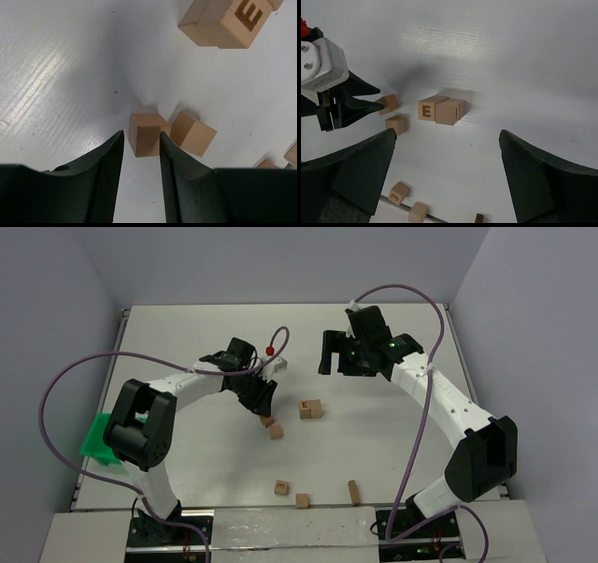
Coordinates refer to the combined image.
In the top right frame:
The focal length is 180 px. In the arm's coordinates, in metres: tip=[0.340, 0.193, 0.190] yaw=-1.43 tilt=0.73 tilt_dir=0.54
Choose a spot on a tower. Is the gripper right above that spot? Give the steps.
Tower: pixel (440, 110)
Spot straight below the gripper: (485, 100)
Offset right in the image ≈ -0.058 m
Offset up in the image ≈ -0.010 m
Image right, in the arm's axes = (cos(yaw), sin(yaw)) = (cos(-1.43), sin(-1.43)) = (0.140, -0.990)
Image up, in the arm's axes = (-sin(yaw), cos(yaw)) = (0.990, 0.140)
Move = offset right × image right + offset up × image up = -0.058 × (0.140, -0.990) + (-0.010) × (0.990, 0.140) = (-0.018, 0.056) m
Goal = tip + move = (0.340, 0.193) + (-0.018, 0.056) = (0.322, 0.249) m
Distance to move = √((-0.018)² + 0.056²) = 0.059 m
Lined up (within 0.02 m)? 0.059 ≥ 0.02, so no
